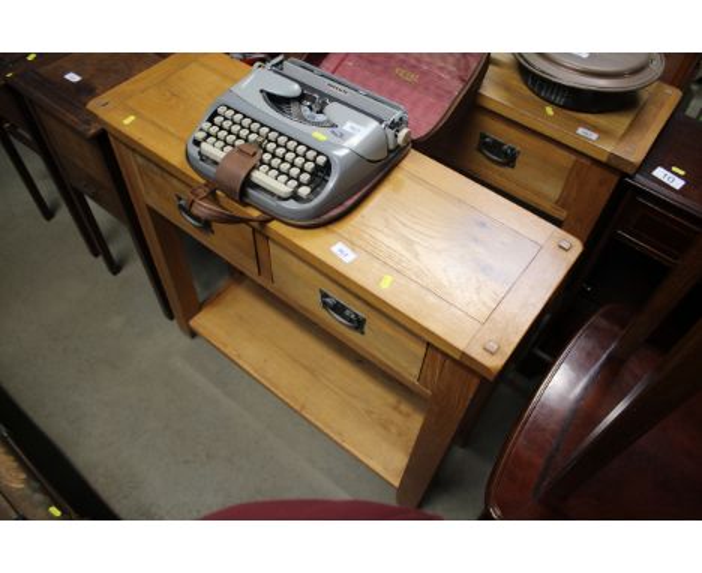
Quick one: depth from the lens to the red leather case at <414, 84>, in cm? Looks like 127.1 centimetres.
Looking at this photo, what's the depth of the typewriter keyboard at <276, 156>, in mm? About 1064 millimetres from the camera.
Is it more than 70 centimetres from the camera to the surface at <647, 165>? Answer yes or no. yes
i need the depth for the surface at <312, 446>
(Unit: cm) About 152.6 centimetres from the camera.
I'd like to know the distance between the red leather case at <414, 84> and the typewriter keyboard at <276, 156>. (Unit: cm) I get 32.5 centimetres.
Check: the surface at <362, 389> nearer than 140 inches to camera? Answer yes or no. yes
